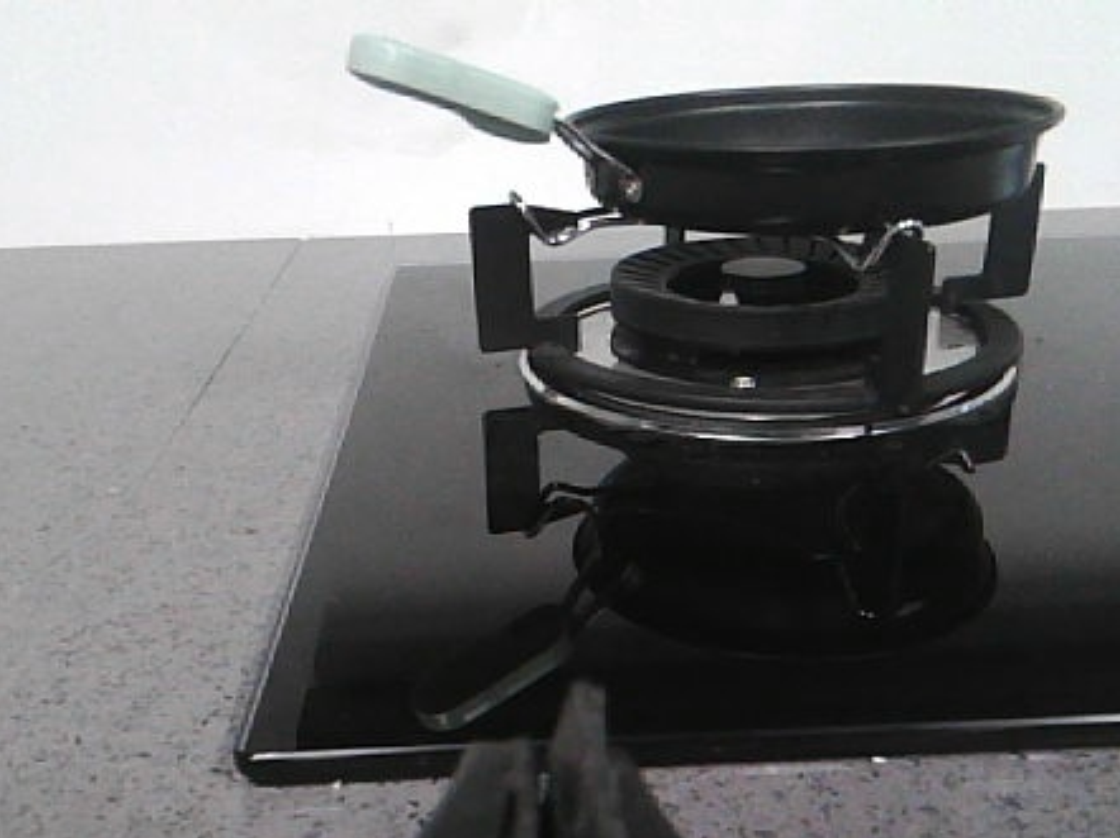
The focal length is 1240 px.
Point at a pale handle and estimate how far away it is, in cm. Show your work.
Position in the image: (452, 77)
Edges: (347, 50), (557, 127)
Size in the image = √((557 - 347)² + (127 - 50)²) = 224 px
Actual size ≈ 6.5 cm
Distance from the camera = focal length × actual size / size in the image = 1240 × 6.5 / 224 = 36.0 cm
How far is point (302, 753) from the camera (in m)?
0.25
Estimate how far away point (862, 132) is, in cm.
48.2
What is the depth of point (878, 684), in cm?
26.6
